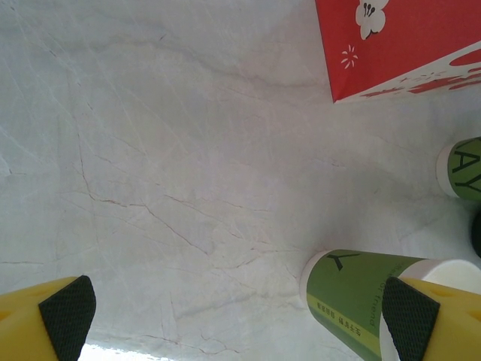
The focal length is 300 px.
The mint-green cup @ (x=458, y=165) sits 318 mm from the gripper's fingertips.
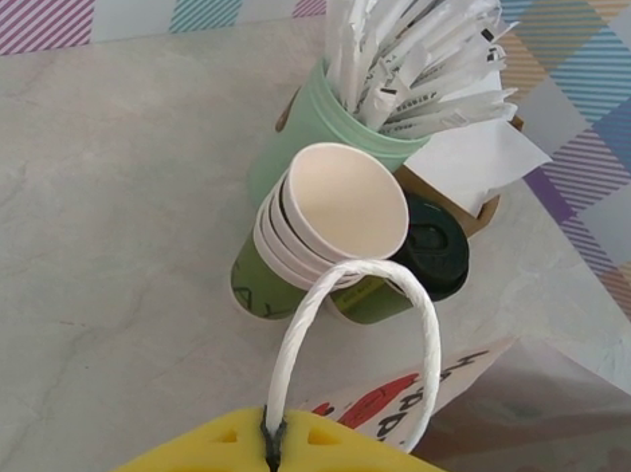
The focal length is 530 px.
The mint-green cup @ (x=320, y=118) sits 329 mm from the gripper's fingertips.
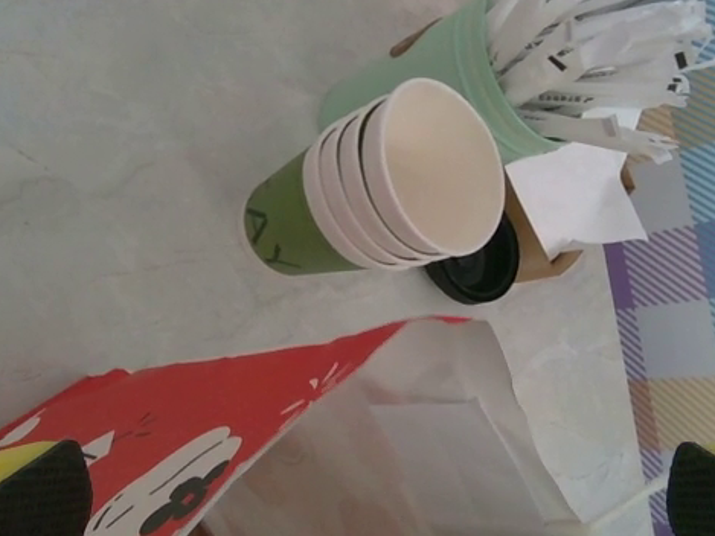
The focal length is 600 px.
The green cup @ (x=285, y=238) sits 259 mm from the gripper's fingertips.
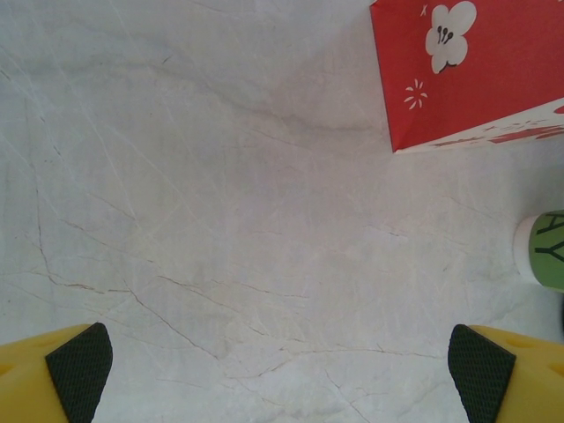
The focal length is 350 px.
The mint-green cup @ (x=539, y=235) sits 291 mm from the gripper's fingertips.
